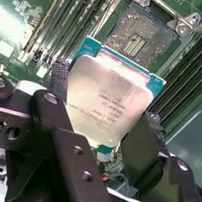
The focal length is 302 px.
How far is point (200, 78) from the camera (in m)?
0.28
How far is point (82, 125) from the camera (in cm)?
15.2
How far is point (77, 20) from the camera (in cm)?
25.4
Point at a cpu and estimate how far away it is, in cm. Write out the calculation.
Pixel: (116, 96)
Edges: (68, 74), (137, 119)
Size in the image = √((137 - 68)² + (119 - 74)²) = 82 px
Actual size ≈ 4.1 cm
Depth = focal length · actual size / size in the image = 302 · 4.1 / 82 = 15.1 cm
